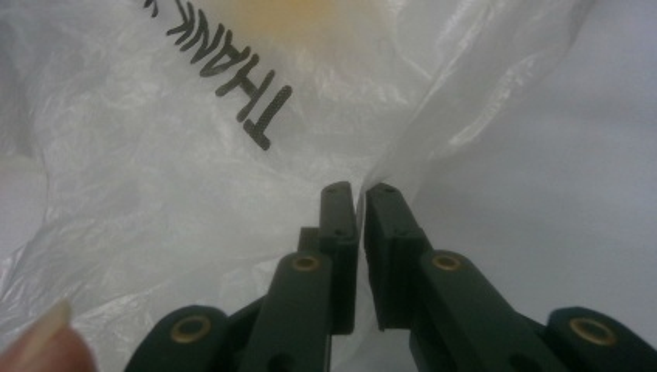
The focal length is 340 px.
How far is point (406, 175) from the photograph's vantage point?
0.444ft

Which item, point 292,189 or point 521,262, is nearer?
point 521,262

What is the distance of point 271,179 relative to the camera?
0.161 m

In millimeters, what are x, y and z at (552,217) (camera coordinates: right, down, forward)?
(85, 12, 127)

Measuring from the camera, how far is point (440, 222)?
0.135 m

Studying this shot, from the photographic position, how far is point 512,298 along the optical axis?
120 mm

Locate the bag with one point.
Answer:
[192, 155]

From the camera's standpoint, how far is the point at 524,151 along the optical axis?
138 mm

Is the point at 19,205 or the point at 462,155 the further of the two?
the point at 19,205

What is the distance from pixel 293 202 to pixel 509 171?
0.091 metres

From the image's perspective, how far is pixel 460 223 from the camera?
0.435ft

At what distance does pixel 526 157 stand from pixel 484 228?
0.116 feet

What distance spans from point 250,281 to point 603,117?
0.158 metres

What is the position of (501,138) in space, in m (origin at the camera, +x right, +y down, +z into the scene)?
(0.073, -0.020, 0.141)

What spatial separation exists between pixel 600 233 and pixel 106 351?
19.7cm

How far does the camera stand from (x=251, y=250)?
5.75 inches

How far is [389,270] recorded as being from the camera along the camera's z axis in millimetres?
75
